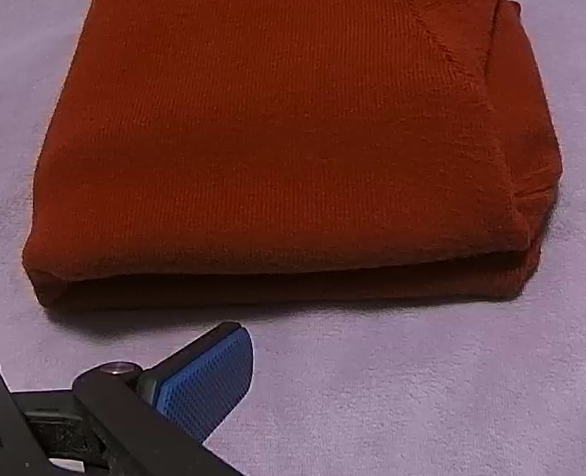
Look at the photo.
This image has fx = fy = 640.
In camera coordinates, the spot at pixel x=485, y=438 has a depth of 228 mm.
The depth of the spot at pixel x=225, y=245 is 249 mm.
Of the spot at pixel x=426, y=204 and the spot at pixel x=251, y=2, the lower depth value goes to the spot at pixel x=426, y=204.
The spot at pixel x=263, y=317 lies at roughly 268 mm from the camera.
